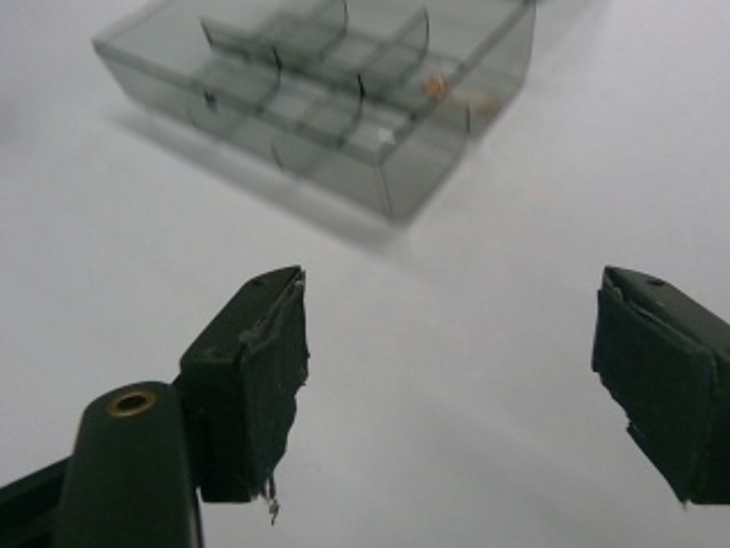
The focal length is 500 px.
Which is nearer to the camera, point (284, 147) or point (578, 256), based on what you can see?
point (578, 256)

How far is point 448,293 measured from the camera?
191 mm

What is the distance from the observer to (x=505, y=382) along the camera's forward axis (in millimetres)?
167

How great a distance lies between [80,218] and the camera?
0.256 metres

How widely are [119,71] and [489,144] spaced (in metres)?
0.192

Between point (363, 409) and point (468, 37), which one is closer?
point (363, 409)

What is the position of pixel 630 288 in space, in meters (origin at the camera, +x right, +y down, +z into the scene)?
(0.049, 0.003, 0.087)

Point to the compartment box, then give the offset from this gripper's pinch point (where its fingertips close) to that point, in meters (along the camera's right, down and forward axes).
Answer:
(338, 97), offset (-0.033, -0.101, 0.157)

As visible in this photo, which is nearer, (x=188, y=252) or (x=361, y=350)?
(x=361, y=350)

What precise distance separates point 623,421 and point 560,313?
4.2cm

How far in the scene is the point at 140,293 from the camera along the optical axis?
22.1 centimetres

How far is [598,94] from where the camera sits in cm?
23.6

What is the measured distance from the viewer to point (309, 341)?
191 mm

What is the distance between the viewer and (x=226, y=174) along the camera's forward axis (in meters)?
0.254

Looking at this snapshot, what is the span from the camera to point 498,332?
0.583 feet

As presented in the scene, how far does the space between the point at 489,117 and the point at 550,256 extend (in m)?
0.084

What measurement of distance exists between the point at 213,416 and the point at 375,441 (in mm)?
103

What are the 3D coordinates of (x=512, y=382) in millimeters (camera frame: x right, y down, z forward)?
(51, 37, 166)
